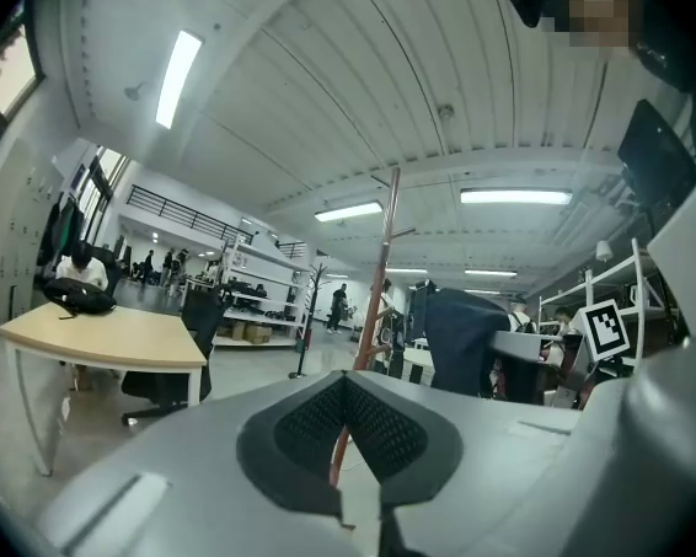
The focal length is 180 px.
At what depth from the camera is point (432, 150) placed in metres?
1.680

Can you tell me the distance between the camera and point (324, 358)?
12.136 ft

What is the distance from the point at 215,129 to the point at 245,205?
2000 mm

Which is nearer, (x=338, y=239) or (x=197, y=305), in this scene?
(x=197, y=305)

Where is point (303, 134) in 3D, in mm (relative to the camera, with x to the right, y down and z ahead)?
(-492, -1615, 1754)

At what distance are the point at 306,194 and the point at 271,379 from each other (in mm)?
2863

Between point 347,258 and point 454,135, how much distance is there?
452.9 centimetres

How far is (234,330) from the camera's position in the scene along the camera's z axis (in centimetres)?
293.4

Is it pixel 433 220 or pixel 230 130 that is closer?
pixel 230 130

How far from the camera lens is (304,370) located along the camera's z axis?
2.821 m

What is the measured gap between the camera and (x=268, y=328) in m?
3.287

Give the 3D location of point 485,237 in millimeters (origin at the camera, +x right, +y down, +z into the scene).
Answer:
(2597, -779, 3047)

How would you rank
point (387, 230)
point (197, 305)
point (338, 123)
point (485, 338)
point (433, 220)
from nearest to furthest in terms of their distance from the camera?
point (485, 338), point (387, 230), point (338, 123), point (197, 305), point (433, 220)

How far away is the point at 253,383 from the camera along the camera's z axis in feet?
6.559

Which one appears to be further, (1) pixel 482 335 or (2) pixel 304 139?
(2) pixel 304 139

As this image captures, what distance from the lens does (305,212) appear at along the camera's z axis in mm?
3662

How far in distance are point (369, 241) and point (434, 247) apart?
1.572 m

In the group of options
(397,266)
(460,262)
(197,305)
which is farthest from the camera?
(397,266)

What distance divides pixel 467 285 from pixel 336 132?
574.4cm

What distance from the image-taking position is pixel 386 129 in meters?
1.555

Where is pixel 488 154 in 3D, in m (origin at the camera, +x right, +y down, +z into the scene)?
(1.418, -1.256, 1.416)

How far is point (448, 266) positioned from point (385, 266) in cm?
524.7

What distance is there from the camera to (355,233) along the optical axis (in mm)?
4232
